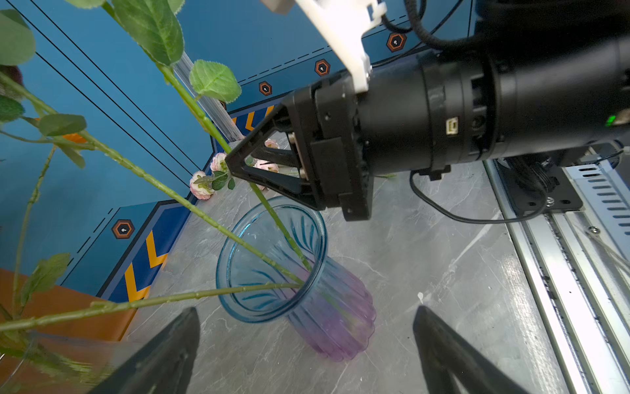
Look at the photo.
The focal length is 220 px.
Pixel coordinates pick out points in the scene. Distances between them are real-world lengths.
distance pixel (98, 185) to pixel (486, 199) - 76.4 centimetres
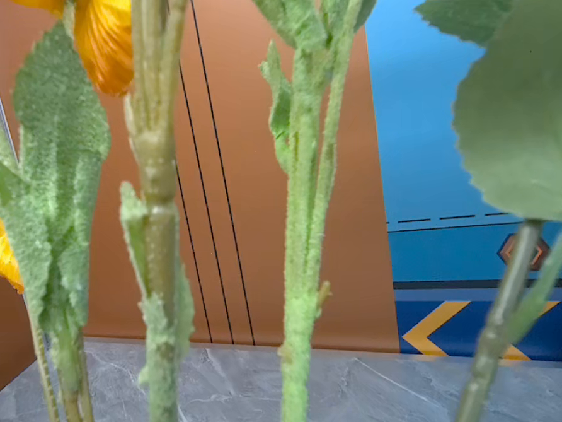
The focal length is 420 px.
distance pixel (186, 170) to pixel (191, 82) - 12.1 centimetres
